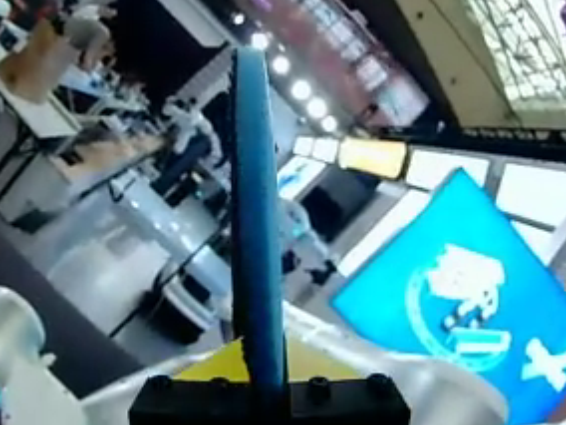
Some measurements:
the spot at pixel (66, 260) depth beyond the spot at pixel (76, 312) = 1.7m.
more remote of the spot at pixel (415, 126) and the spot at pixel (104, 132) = The spot at pixel (415, 126).
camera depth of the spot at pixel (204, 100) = 6.3m.
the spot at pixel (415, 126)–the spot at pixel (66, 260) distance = 5.7m.
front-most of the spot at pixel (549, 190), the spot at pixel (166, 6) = The spot at pixel (549, 190).
